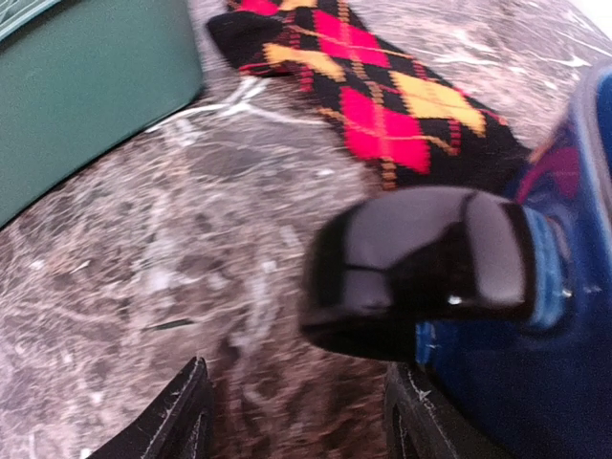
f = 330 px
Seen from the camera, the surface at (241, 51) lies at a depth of 15.9cm.
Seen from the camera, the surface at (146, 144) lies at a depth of 14.5cm.
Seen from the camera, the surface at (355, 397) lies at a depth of 9.3cm.
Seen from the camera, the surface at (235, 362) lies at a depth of 10.0cm.
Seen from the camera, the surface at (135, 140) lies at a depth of 14.7cm.
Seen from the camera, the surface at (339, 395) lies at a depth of 9.3cm.
